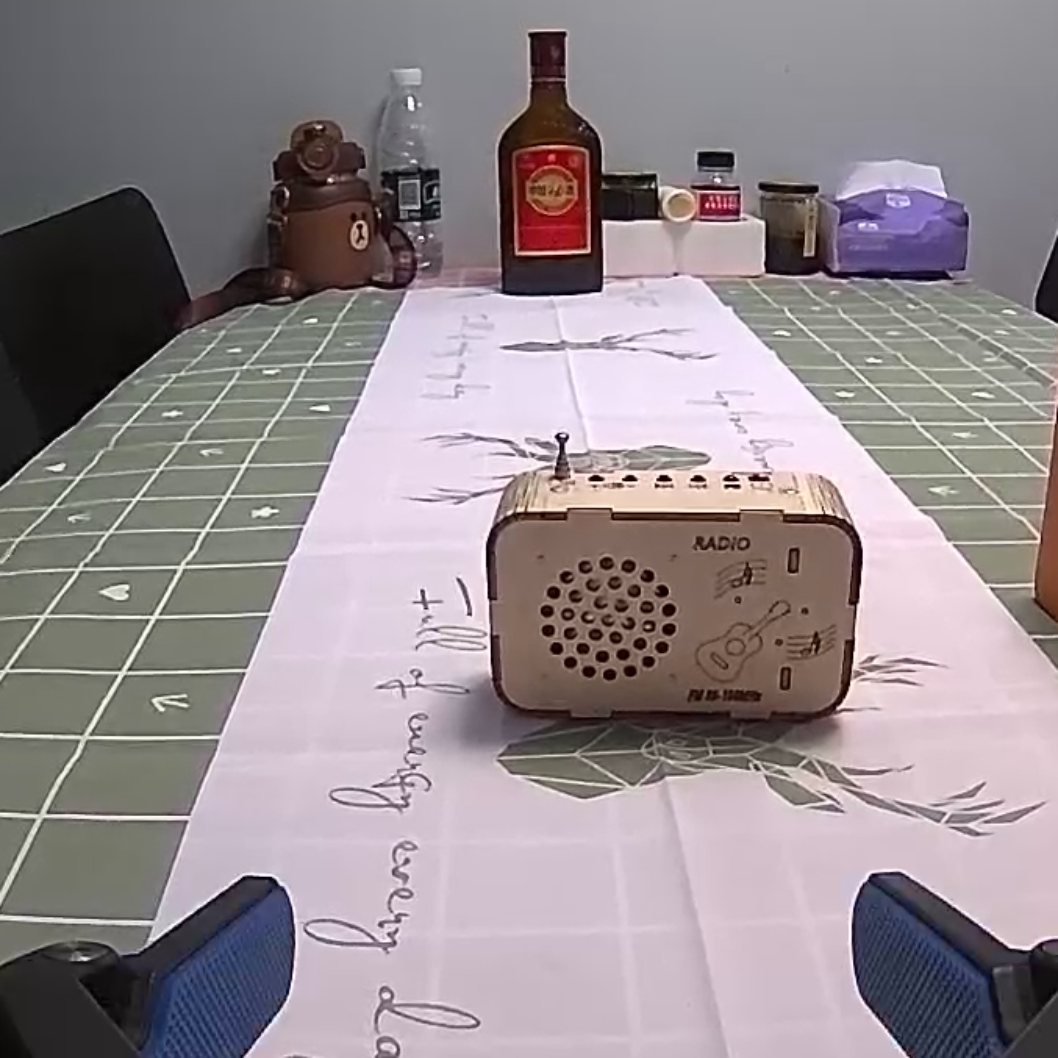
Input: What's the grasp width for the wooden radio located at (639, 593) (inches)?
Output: 3.1in.
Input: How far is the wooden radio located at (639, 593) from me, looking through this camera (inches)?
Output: 14.2in.
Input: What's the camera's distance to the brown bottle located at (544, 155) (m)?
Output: 1.025m.
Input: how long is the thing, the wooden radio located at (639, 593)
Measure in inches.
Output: 4.5in.
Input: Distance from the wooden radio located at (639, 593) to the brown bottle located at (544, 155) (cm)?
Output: 78.8cm.
